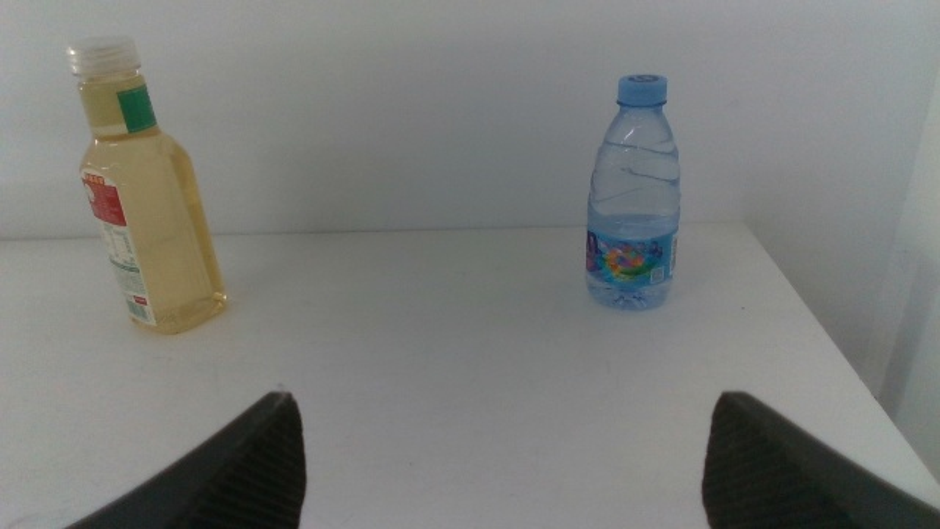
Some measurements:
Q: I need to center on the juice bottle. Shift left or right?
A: Left.
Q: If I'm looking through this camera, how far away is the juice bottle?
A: 0.444 meters.
